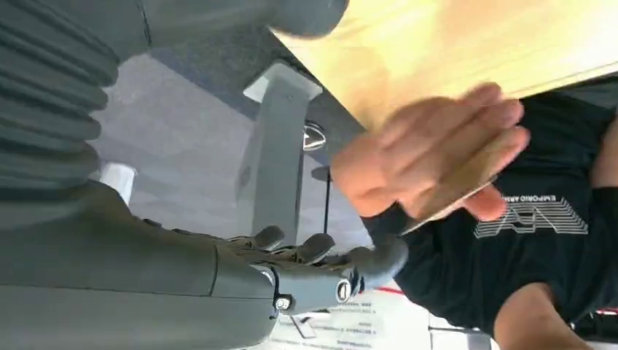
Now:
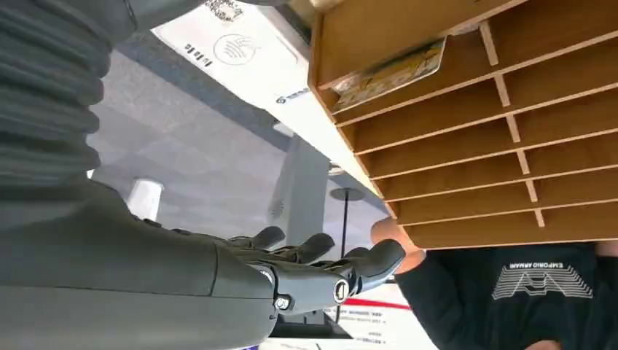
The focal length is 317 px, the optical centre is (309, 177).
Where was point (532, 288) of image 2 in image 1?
[519, 224]
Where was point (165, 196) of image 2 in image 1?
[137, 182]
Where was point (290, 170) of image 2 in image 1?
[259, 135]
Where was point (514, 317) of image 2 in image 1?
[499, 258]
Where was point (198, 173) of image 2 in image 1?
[170, 154]
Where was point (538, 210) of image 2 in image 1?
out of view
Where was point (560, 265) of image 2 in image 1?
[553, 197]
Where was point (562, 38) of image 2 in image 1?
out of view
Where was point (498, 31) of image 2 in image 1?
out of view
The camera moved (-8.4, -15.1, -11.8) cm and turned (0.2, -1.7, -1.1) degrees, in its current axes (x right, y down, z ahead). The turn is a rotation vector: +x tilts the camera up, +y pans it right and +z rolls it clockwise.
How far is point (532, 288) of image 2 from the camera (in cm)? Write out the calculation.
Match in image 1: (519, 224)
Lens distortion: small
Corrected for the turn = (519, 224) rotated by (-0.2, 1.7, 1.1) degrees = (532, 230)
Shift in y = 230 - 288 = -58 px
Pixels from centre = 230 - 177 = 53 px
Depth = (focal length · move down - pixels from centre · move ahead) / shift = (317 · (-15.1) - 53 · (-11.8)) / (-58) = (-4786.7 - (-625.4)) / (-58) = -4161.3 / (-58) = 71.7 cm
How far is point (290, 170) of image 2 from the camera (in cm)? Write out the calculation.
Match in image 1: (259, 135)
Lens distortion: small
Corrected for the turn = (259, 135) rotated by (-0.2, 1.7, 1.1) degrees = (269, 135)
Shift in y = 135 - 170 = -35 px
Pixels from centre = 135 - 177 = -42 px
Depth = (focal length · move down - pixels from centre · move ahead) / shift = (317 · (-15.1) - (-42) · (-11.8)) / (-35) = (-4786.7 - 495.6) / (-35) = -5282.3 / (-35) = 150.9 cm
